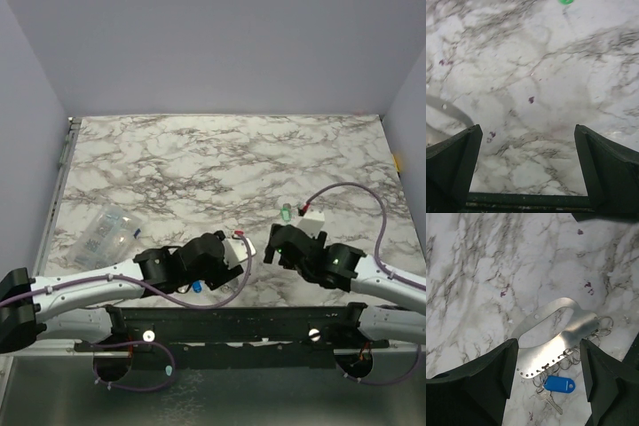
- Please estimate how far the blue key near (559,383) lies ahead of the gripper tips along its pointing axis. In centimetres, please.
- 1.4 cm
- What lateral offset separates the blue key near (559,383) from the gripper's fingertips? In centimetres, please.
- 1.1 cm right
